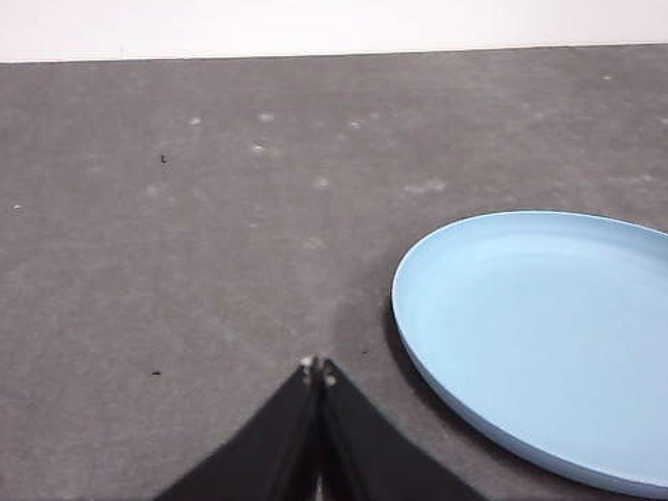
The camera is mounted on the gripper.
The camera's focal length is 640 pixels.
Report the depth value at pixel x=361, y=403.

10.9 centimetres.

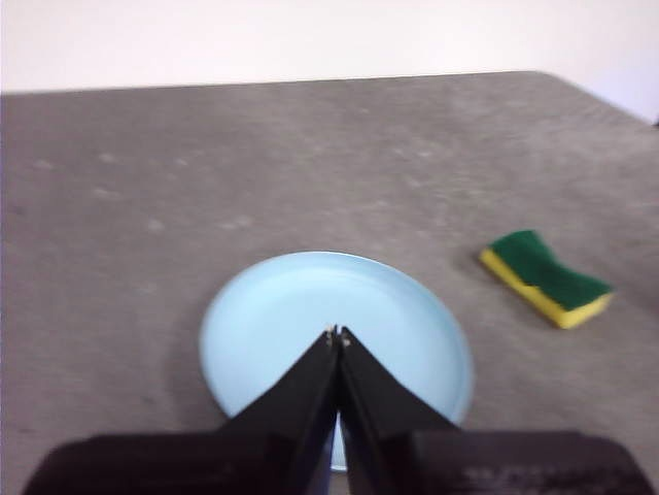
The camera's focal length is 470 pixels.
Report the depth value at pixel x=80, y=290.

39.2 centimetres.

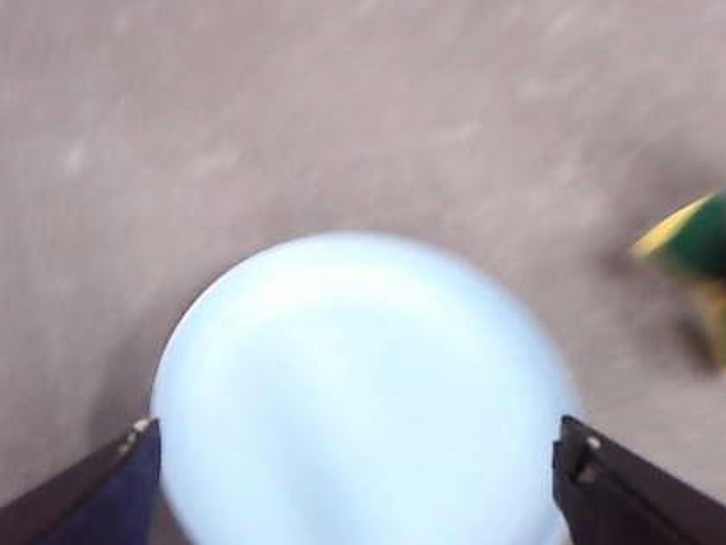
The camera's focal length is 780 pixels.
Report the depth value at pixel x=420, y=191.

49.3 centimetres.

